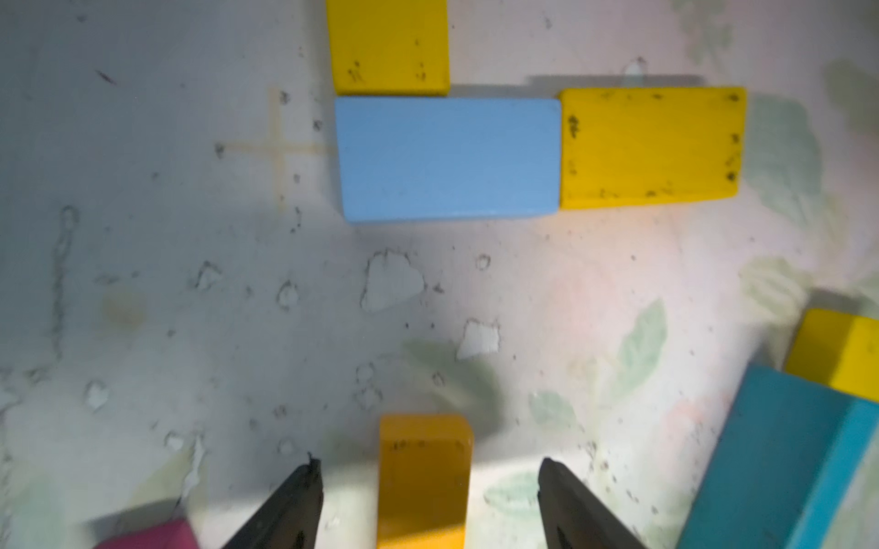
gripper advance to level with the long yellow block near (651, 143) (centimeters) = 3.3
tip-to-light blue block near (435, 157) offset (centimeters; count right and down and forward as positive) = +0.1, -8.1, +2.3
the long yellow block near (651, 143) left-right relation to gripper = right
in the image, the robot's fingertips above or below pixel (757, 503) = above
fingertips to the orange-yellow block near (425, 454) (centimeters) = 0.8
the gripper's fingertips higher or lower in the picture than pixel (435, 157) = lower
